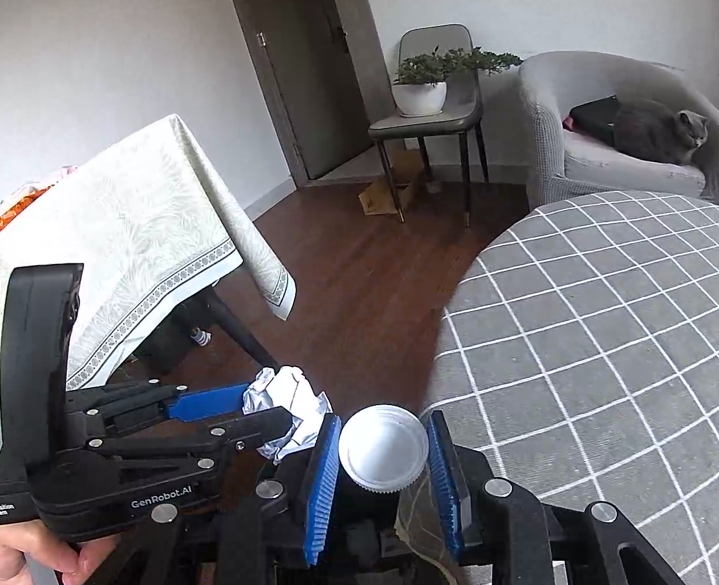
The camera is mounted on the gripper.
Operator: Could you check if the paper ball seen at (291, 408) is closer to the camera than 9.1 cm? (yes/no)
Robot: no
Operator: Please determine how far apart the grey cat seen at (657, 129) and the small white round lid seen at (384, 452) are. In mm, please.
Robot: 1109 mm
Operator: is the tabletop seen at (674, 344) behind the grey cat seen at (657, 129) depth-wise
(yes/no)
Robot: no
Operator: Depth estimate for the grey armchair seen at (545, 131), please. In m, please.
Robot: 0.791 m
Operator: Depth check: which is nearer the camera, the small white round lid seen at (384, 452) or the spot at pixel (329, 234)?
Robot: the small white round lid seen at (384, 452)
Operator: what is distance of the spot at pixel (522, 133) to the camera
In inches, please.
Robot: 54.3 in
